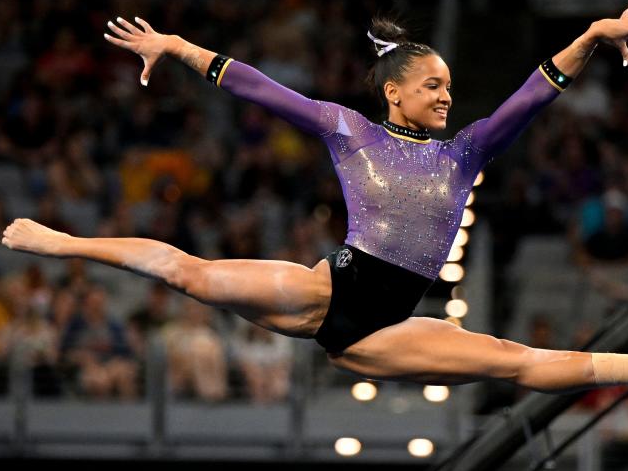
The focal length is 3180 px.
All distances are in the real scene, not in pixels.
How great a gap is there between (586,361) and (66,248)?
1529mm

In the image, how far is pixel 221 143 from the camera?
24.3m

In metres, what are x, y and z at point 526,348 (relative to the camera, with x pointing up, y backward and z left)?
(-0.32, -9.09, -0.61)

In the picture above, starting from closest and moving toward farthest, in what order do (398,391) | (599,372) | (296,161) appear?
(599,372), (398,391), (296,161)

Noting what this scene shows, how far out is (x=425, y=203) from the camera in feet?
30.7

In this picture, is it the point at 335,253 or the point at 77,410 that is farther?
the point at 77,410

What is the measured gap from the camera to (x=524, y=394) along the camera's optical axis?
19375 millimetres

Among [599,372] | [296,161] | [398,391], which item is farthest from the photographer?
[296,161]

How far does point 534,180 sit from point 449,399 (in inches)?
205

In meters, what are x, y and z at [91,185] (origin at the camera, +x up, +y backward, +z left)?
(0.36, -23.27, 1.62)

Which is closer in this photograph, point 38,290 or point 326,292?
point 326,292

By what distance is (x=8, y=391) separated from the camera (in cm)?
2016

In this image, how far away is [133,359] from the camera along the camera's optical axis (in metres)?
19.8

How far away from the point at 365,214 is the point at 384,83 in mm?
454

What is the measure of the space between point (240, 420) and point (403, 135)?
33.2ft

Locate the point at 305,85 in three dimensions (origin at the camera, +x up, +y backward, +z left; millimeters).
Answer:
(1178, -25015, 67)

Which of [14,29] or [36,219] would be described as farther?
[14,29]

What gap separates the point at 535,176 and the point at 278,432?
198 inches

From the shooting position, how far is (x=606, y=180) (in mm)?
22962

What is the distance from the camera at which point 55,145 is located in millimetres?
23788

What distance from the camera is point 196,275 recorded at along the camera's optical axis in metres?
9.15

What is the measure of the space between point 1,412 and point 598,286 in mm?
4181

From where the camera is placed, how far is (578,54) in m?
9.42
